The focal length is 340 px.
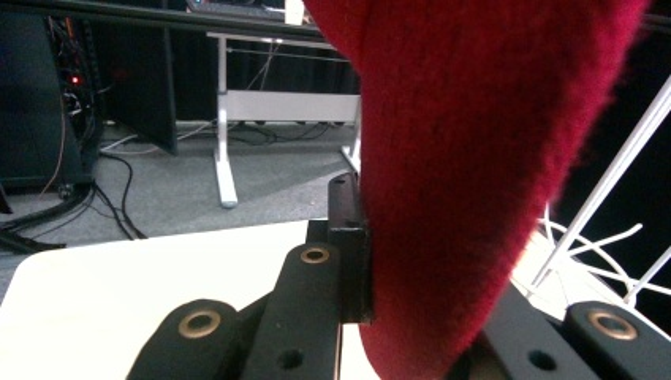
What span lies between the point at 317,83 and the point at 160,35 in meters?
0.868

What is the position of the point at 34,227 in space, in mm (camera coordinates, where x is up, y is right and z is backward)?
(-130, -1062, -1199)

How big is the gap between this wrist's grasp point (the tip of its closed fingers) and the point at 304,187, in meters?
1.564

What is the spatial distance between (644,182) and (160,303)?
1.435 meters

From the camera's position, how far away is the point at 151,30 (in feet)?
4.272

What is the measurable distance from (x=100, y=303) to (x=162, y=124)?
50.09 inches

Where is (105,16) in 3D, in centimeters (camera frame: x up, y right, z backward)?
(41.3, -54.8, -81.1)

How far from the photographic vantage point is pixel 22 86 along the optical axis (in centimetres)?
111.3

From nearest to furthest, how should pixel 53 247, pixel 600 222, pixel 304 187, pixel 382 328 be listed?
pixel 382 328 → pixel 53 247 → pixel 600 222 → pixel 304 187

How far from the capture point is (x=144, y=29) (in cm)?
132.2

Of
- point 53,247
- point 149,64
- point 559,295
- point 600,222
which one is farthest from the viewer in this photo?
point 149,64

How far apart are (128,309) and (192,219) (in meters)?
1.028

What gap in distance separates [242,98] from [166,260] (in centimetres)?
127.0

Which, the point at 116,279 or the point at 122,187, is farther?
the point at 122,187

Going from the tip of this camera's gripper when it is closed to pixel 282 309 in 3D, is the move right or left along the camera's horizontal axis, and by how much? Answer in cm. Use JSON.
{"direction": "left", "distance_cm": 1.9}

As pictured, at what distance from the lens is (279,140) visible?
2040mm

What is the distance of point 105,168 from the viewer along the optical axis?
1531mm

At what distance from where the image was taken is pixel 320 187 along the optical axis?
5.550 ft

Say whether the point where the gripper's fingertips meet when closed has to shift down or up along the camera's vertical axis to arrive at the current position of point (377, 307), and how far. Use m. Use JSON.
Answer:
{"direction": "down", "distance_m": 0.023}

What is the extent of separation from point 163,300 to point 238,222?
1003mm

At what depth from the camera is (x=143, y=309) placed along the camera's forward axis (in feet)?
1.255

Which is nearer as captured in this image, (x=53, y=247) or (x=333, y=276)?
(x=333, y=276)

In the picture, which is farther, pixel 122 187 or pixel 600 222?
pixel 122 187

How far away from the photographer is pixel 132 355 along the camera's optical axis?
1.115 feet

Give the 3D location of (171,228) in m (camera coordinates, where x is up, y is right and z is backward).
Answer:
(-0.145, -0.618, -1.291)

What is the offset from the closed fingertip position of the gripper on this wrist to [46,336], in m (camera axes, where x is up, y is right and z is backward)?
(-0.138, -0.298, -0.227)

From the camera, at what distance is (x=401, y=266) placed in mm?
72
